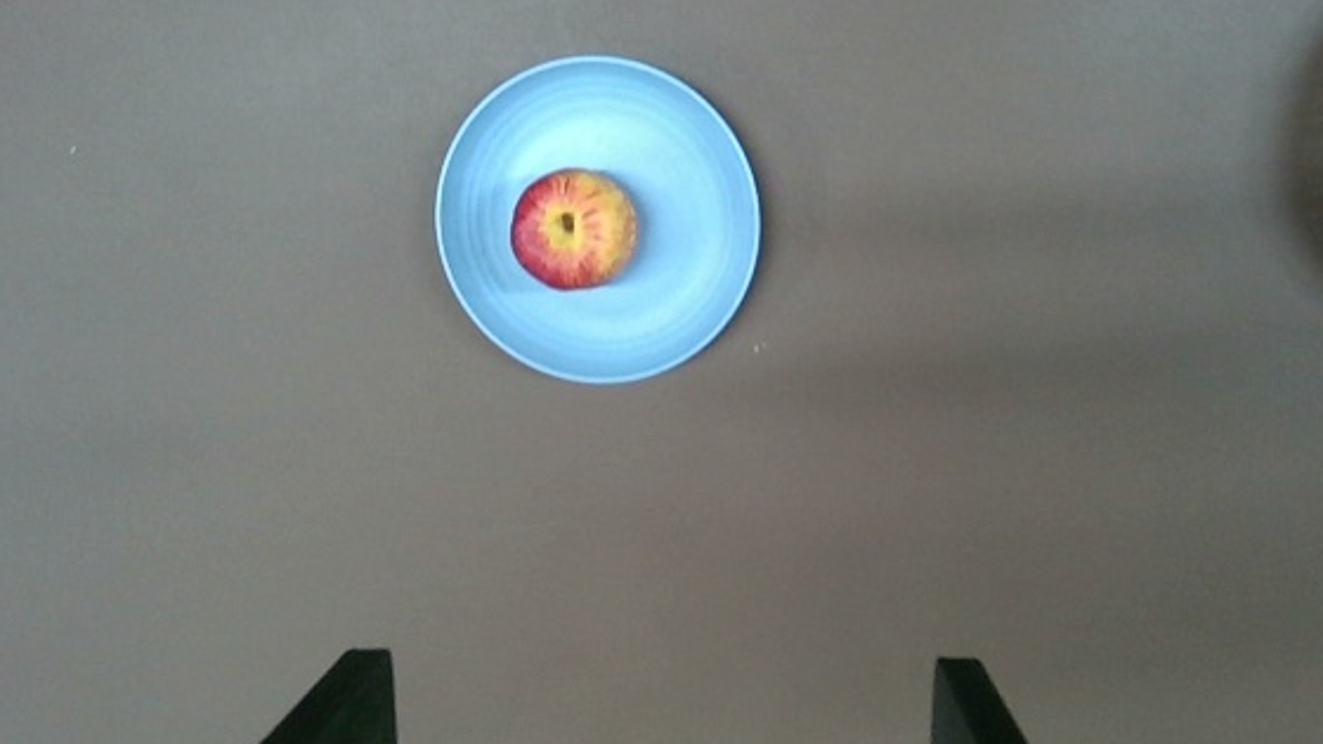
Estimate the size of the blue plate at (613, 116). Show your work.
Physical span ≈ 19.9 cm
Opposite edges: (597, 57), (597, 381)
Span in pixels = 381 - 57 = 324 px
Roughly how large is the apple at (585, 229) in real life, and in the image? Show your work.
Physical span ≈ 7.2 cm
Opposite edges: (511, 229), (636, 229)
Span in pixels = 636 - 511 = 125 px
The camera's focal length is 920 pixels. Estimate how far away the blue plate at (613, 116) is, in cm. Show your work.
Depth = focal length · physical span / span in pixels = 920 · 19.9 / 324 = 56.5 cm
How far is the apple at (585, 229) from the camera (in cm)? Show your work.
Depth = focal length · physical span / span in pixels = 920 · 7.2 / 125 = 53.0 cm
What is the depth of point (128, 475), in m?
0.635
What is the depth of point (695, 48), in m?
0.557
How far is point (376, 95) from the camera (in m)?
0.568
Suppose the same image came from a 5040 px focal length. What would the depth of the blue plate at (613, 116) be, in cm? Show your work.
Depth = focal length · physical span / span in pixels = 5040 · 19.9 / 324 = 309.6 cm
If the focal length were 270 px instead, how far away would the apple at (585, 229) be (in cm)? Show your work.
Depth = focal length · physical span / span in pixels = 270 · 7.2 / 125 = 15.6 cm
